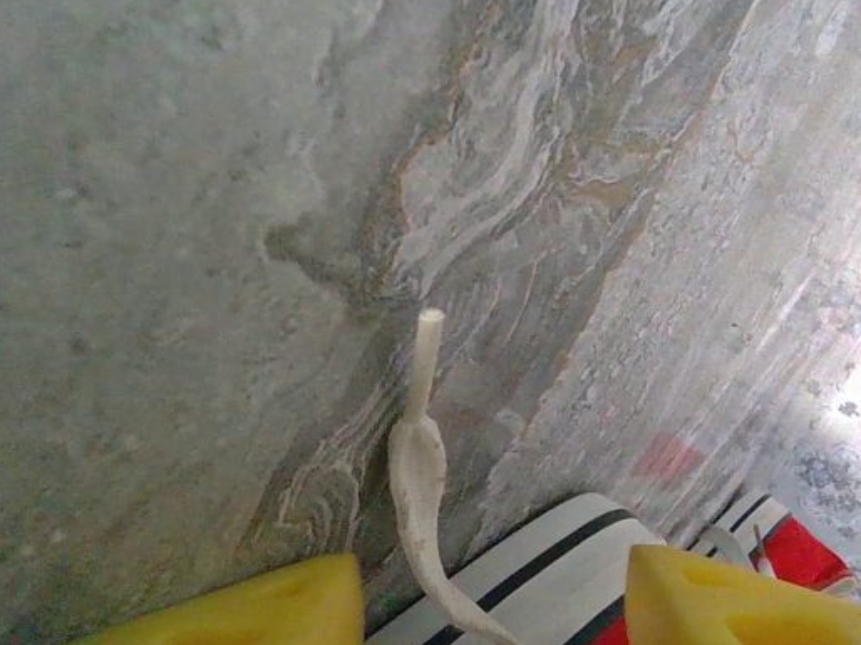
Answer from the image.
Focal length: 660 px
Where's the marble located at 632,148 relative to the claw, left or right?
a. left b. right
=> b
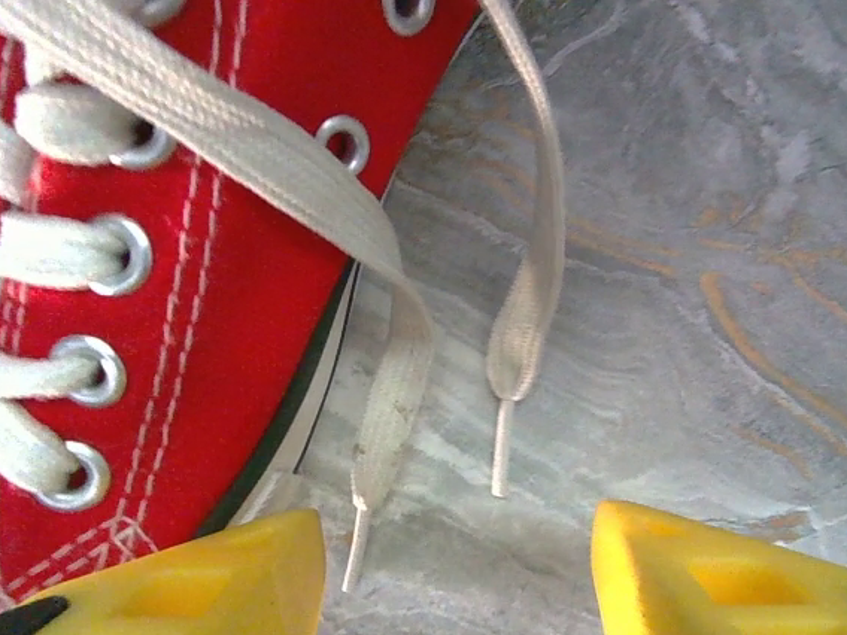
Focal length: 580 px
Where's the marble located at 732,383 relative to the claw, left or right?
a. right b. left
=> a
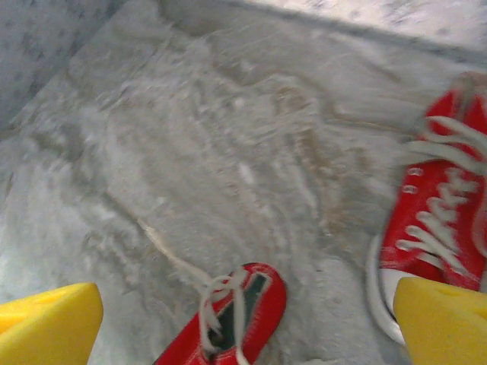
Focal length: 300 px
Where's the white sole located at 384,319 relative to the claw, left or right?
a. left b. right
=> b
